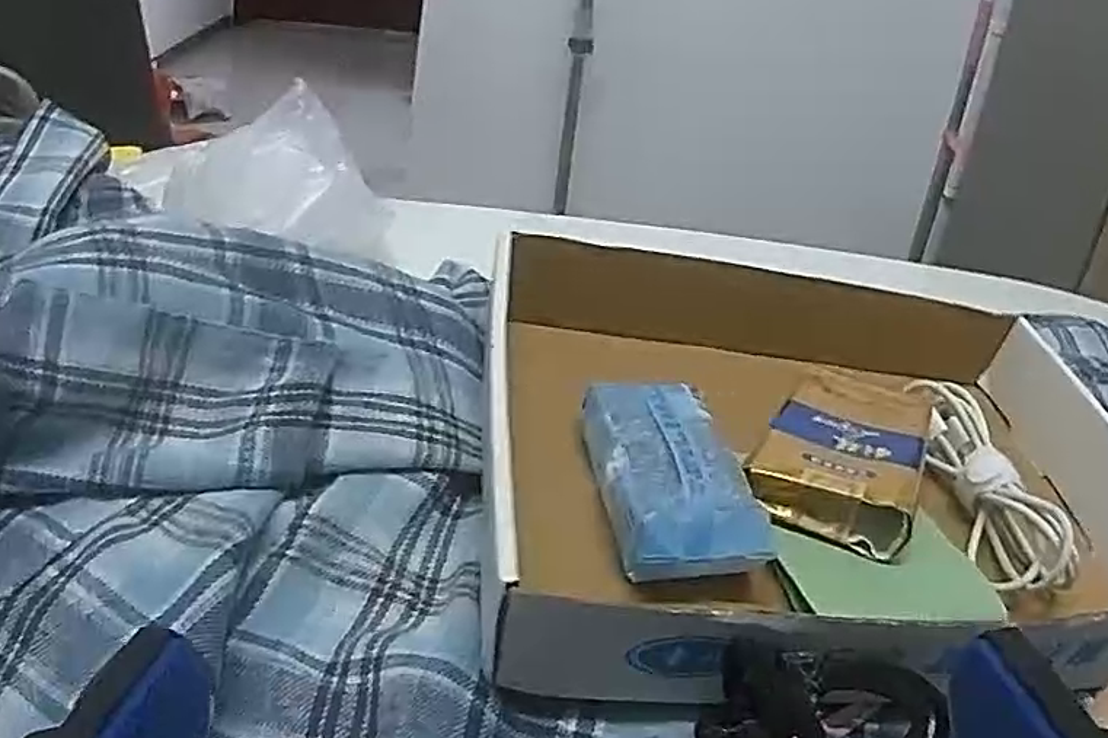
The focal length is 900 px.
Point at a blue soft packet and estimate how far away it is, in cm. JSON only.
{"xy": [674, 494], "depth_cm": 24.4}
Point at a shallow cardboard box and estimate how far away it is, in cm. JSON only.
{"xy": [578, 309], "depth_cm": 35.1}
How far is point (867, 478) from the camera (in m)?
0.268
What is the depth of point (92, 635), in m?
0.177
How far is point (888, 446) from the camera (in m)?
0.287
